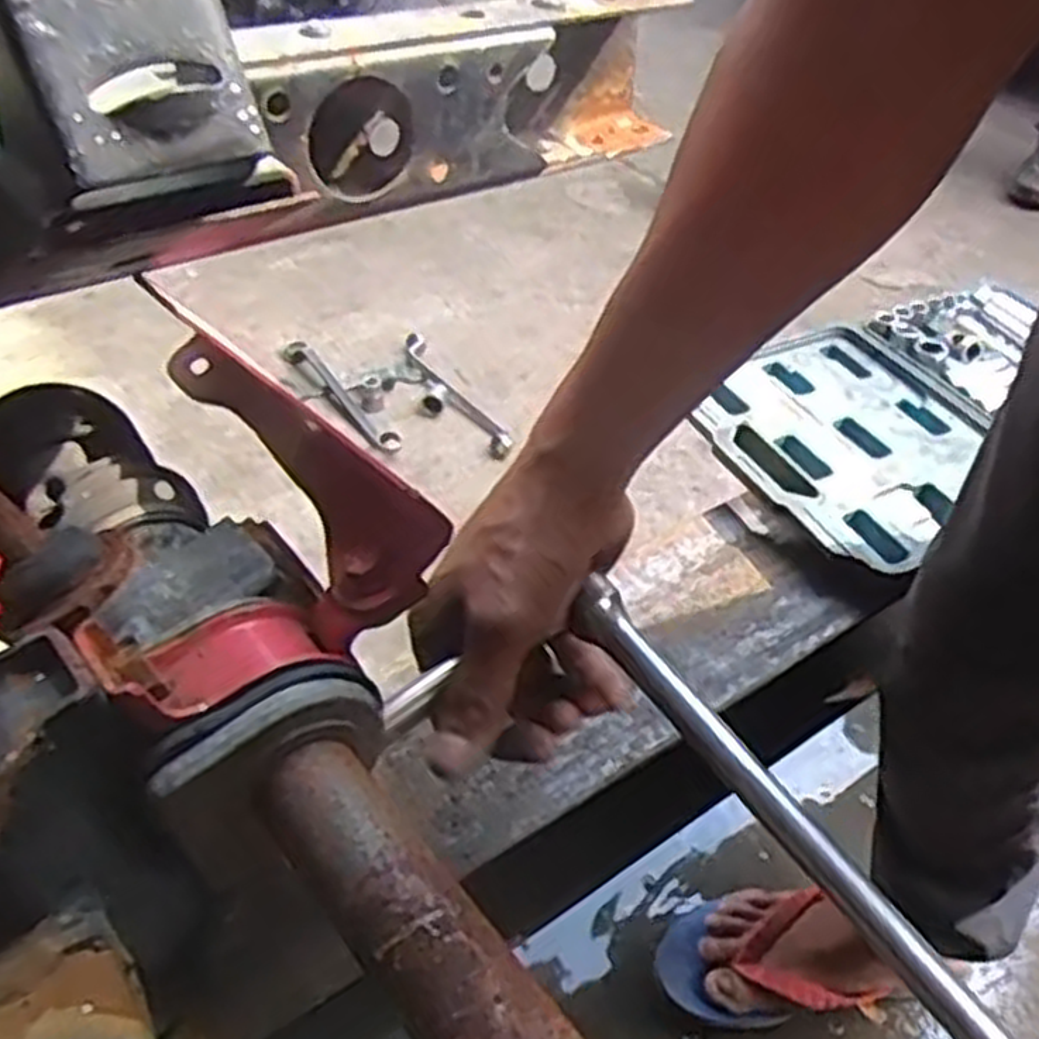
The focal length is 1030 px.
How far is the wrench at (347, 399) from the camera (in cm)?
128.2
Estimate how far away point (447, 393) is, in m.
1.30
